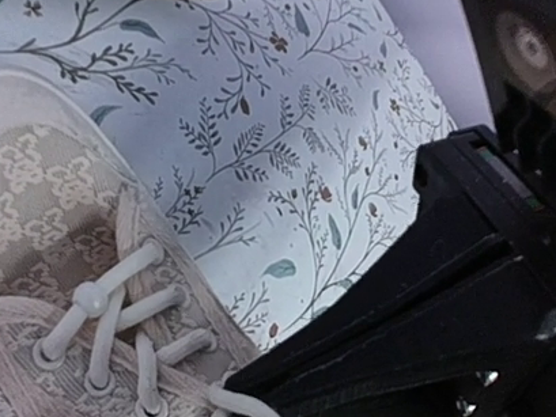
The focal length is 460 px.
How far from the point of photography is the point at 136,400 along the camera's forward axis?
4.43 inches

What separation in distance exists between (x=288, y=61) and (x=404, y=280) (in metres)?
0.251

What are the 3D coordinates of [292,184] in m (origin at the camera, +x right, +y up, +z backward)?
(0.009, 0.015, -0.283)

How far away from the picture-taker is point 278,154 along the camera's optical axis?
0.924 ft

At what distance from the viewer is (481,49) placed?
7.7 centimetres

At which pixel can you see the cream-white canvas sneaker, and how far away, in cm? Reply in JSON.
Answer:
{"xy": [25, 218], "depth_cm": 12.5}

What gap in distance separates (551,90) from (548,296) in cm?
5.0

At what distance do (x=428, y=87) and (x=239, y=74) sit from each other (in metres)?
0.336

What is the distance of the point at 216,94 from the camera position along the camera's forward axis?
0.847ft

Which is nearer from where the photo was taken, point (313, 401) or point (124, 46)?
point (313, 401)

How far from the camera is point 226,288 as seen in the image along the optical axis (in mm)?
221

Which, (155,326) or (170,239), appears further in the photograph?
(170,239)

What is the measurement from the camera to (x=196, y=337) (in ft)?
0.436

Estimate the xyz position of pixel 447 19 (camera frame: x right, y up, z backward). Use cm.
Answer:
(21.3, 23.7, -52.3)

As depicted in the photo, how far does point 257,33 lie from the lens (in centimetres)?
30.6

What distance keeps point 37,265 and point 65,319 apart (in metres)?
0.028

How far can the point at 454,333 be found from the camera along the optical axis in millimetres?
95

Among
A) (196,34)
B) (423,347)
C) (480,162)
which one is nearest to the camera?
(423,347)
